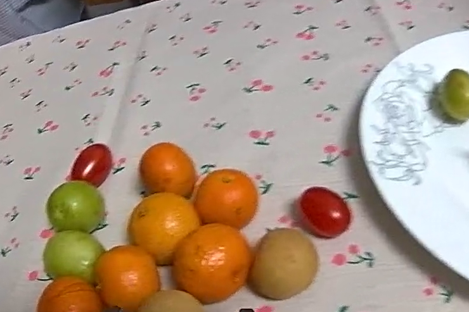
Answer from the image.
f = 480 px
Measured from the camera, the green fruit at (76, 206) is 23.3 cm away.
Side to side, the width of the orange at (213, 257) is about 3.1 cm.
